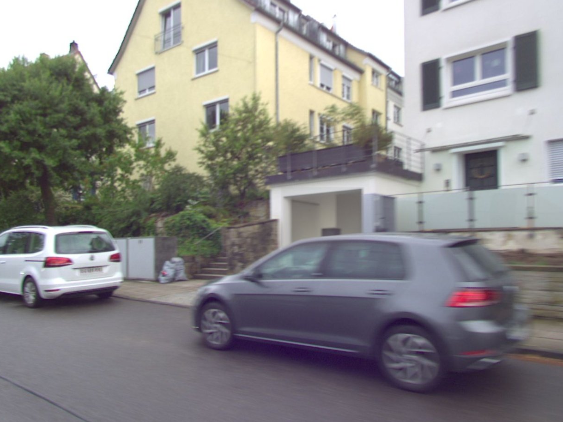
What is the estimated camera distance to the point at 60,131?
17805mm

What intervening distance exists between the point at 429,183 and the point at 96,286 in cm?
974

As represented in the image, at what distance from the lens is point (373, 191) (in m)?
10.2

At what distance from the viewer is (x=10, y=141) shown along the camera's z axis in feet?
55.2

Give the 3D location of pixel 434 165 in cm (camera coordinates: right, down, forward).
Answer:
(457, -130, 1395)

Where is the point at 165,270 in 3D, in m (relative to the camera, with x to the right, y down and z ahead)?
(-3.32, 1.65, 13.06)

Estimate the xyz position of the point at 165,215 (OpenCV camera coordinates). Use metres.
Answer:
(-4.04, 0.15, 15.91)

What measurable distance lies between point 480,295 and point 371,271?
1.04 m

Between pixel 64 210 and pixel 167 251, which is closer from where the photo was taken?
pixel 167 251

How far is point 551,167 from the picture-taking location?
1213 cm

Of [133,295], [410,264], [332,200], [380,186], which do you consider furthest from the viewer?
[332,200]

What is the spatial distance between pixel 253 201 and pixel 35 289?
8852 mm

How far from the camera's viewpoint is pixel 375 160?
11946mm

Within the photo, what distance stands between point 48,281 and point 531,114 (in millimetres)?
12308

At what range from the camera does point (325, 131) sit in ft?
43.6

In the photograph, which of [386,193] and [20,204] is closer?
[386,193]

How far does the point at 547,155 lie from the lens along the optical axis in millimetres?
12121

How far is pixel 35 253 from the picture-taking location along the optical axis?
940 cm

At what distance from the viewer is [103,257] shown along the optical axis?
9859 mm

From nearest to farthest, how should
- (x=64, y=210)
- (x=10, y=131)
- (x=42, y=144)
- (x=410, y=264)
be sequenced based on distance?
(x=410, y=264), (x=10, y=131), (x=42, y=144), (x=64, y=210)

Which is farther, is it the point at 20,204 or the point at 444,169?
the point at 20,204

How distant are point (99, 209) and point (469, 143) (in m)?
14.4

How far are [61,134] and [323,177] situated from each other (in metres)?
11.1
